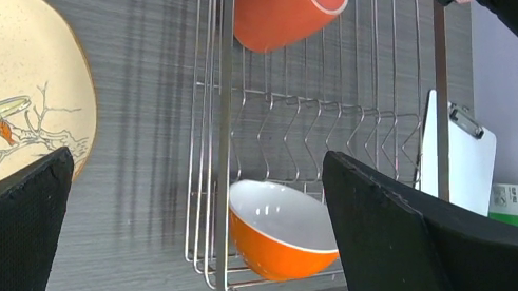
To centre the dish rack located at (340, 90) by trimming the frame, which side should I trim, left or right?
left

If a spotlight crossed the photo starting at the left edge, would it light the dish rack located at (340, 90) before or after lighting the centre?
after

